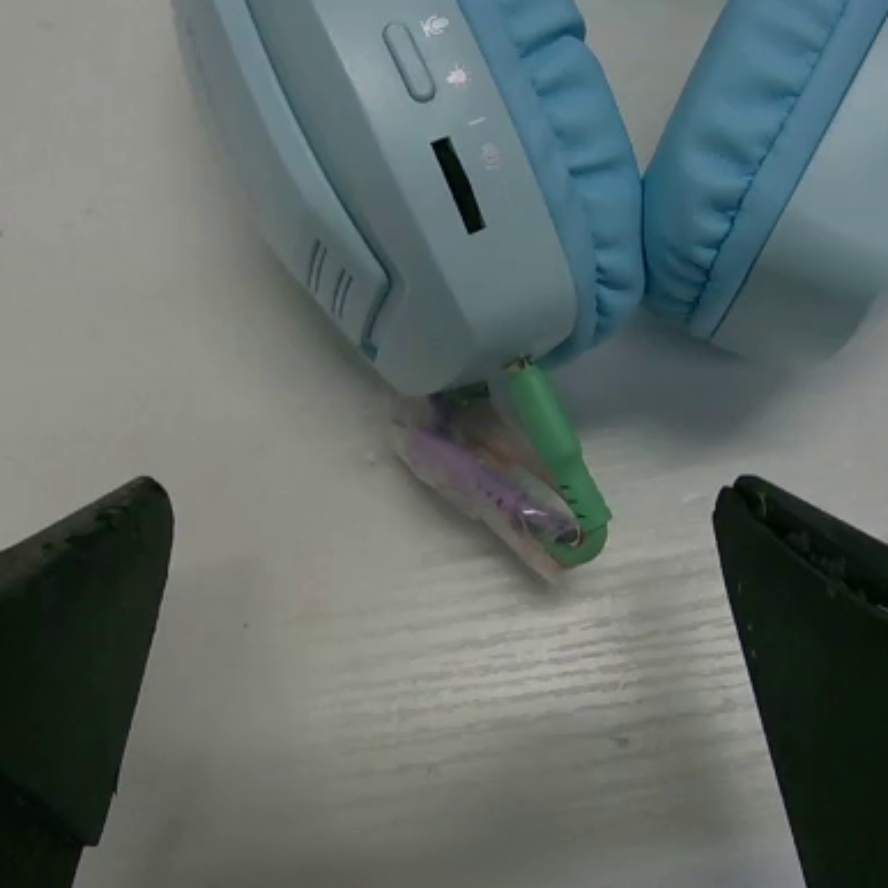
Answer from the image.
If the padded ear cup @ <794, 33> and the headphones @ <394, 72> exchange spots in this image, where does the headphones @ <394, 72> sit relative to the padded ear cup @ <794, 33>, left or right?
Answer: right
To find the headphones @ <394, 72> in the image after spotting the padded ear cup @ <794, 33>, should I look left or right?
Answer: left
